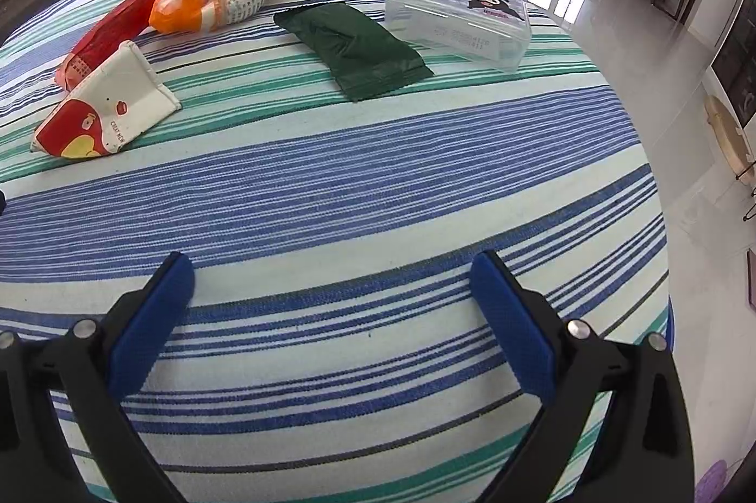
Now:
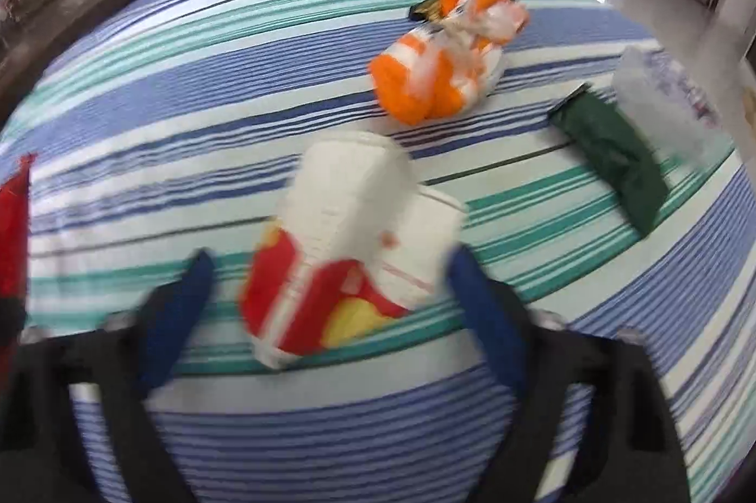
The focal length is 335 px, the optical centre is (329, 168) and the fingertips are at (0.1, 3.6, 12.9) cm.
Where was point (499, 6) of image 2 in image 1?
out of view
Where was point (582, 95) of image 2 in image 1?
[322, 5]
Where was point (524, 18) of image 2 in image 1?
out of view
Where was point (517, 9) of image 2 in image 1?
out of view
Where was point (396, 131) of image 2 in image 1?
[169, 45]
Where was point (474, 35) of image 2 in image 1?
out of view
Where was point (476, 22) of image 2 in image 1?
out of view
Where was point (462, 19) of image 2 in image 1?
out of view
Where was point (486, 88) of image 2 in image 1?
[231, 8]
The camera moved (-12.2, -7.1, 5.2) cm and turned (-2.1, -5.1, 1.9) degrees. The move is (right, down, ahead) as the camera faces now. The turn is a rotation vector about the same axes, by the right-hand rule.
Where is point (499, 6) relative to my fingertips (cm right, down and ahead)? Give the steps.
Match in image 1: out of view, so can't triangulate
Depth ~ 13.9 cm
Right of the camera ~ 8.6 cm
Down from the camera ~ -8.2 cm
From the fingertips = (right, down, depth) - fingertips = (8.6, -8.2, 13.9) - (0.1, 3.6, 12.9) = (8.5, -11.8, 1.0) cm
Between the fingers? no
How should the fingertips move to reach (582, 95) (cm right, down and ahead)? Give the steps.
Match in image 1: (322, 5)
Lens distortion: too large to triangulate
Depth ~ 13.5 cm
Right of the camera ~ 13.2 cm
Down from the camera ~ -3.8 cm
From the fingertips = (right, down, depth) - fingertips = (13.2, -3.8, 13.5) - (0.1, 3.6, 12.9) = (13.1, -7.4, 0.6) cm
Between the fingers? no
